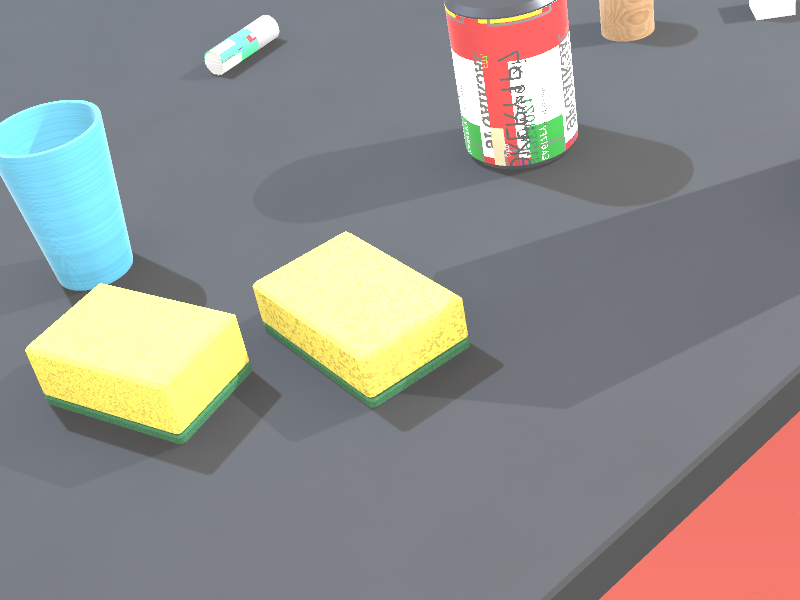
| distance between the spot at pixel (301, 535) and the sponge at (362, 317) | 0.12m |
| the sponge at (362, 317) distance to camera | 0.62m |
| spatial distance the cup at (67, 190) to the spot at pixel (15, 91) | 0.36m |
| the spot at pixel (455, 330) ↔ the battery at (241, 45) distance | 0.44m |
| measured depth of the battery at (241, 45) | 0.97m |
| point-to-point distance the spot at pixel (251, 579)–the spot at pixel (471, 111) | 0.35m |
